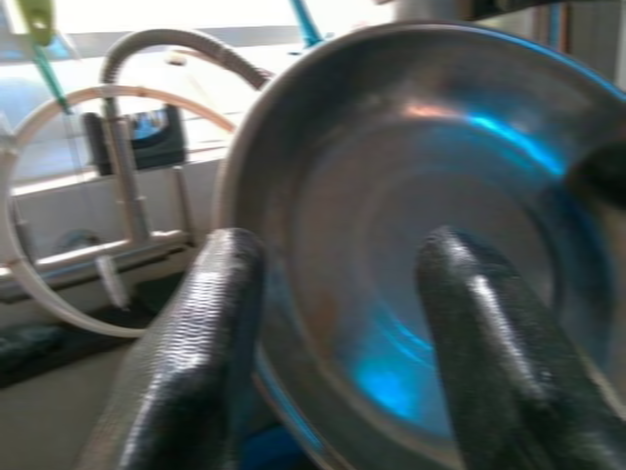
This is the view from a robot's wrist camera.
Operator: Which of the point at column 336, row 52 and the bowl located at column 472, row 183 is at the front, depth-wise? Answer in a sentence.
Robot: Weighing the point at column 336, row 52 against the bowl located at column 472, row 183 for camera distance, the nearer is the point at column 336, row 52.
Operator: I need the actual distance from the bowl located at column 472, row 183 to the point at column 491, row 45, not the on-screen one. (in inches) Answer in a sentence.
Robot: The segment joining the bowl located at column 472, row 183 and the point at column 491, row 45 has a length of 2.3 inches.
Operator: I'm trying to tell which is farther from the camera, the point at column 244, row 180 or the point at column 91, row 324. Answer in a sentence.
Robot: Of the point at column 244, row 180 and the point at column 91, row 324, the camera is farther from the point at column 91, row 324.
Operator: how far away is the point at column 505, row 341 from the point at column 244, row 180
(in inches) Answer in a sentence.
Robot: The point at column 505, row 341 lies at a distance from the point at column 244, row 180 of about 4.0 inches.
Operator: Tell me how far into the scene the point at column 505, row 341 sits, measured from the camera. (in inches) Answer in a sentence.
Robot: Relative to the camera, the point at column 505, row 341 sits at a depth of 2.5 inches.
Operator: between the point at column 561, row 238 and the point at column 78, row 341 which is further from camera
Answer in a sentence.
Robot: Of the point at column 561, row 238 and the point at column 78, row 341, the camera is farther from the point at column 78, row 341.
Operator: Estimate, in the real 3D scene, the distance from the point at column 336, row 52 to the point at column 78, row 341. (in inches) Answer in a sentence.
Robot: A straight line from the point at column 336, row 52 to the point at column 78, row 341 would be 13.8 inches long.
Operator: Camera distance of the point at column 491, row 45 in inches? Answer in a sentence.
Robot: The camera depth at the point at column 491, row 45 is 7.2 inches.
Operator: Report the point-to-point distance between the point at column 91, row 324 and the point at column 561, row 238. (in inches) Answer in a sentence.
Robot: The vector from the point at column 91, row 324 to the point at column 561, row 238 has a length of 13.7 inches.
